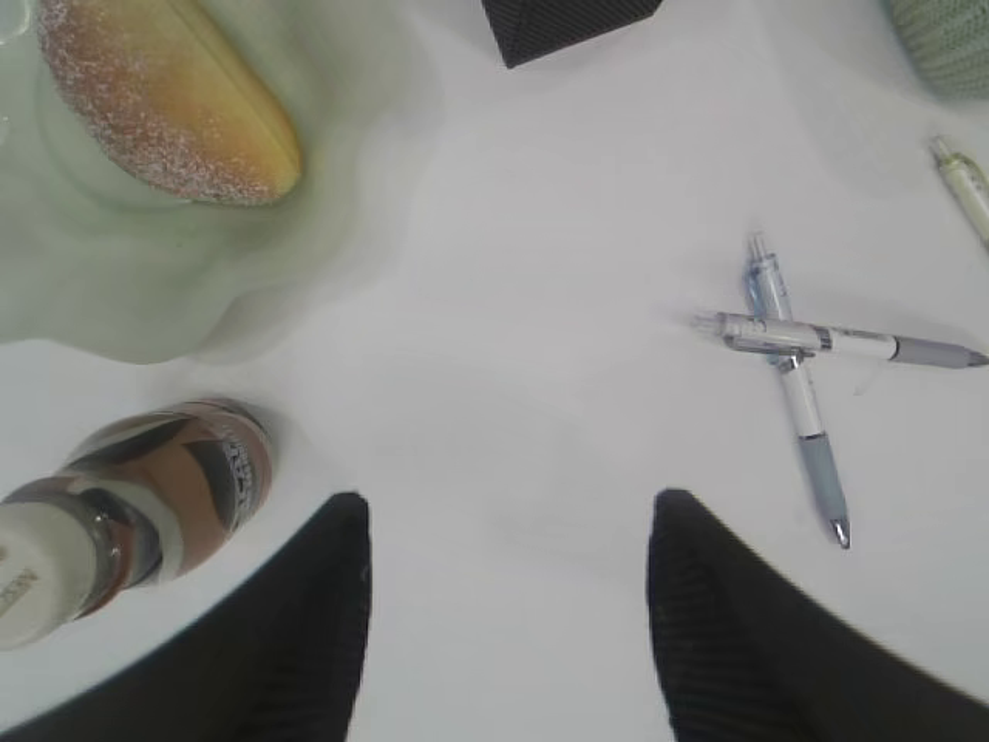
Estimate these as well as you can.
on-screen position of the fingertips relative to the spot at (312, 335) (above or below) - Below
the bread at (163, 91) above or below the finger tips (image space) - Above
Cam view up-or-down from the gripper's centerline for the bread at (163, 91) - Up
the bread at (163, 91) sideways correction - 12 centimeters left
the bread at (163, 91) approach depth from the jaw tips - 18 centimeters
